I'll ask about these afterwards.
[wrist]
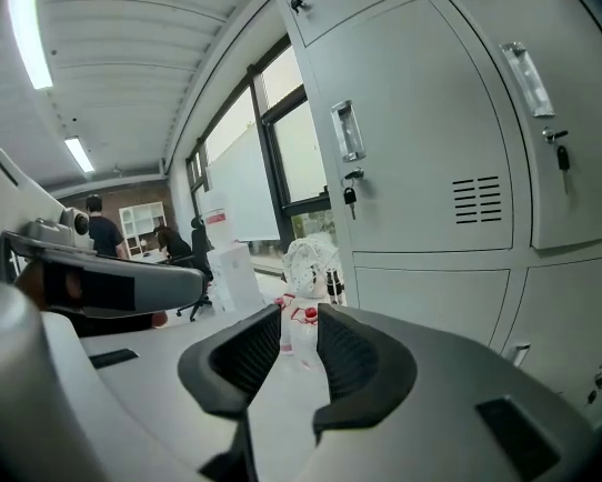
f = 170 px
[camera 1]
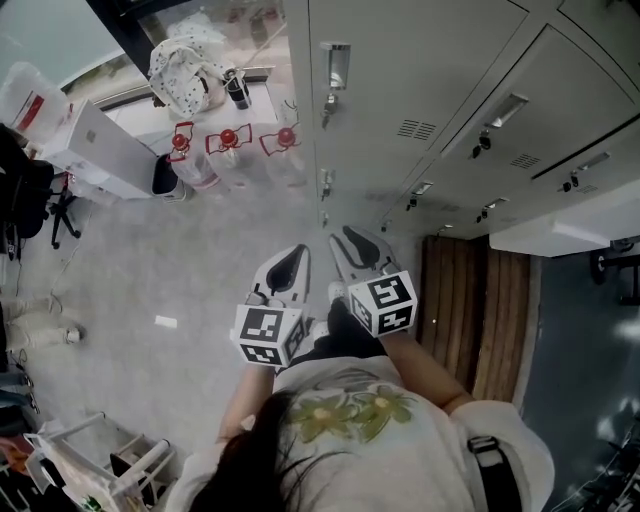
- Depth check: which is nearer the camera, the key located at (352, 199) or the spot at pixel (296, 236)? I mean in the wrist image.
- the key located at (352, 199)
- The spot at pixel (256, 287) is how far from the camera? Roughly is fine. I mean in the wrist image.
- 1.4 meters
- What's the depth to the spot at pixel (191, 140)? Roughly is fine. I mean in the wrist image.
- 2.3 meters
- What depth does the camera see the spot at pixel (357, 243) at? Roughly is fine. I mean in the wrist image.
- 0.3 meters
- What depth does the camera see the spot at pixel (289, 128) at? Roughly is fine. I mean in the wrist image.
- 1.2 meters
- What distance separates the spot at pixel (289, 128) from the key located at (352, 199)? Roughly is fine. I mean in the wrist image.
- 1.2 meters
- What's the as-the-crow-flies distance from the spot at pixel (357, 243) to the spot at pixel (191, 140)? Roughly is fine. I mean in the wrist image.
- 3.3 meters
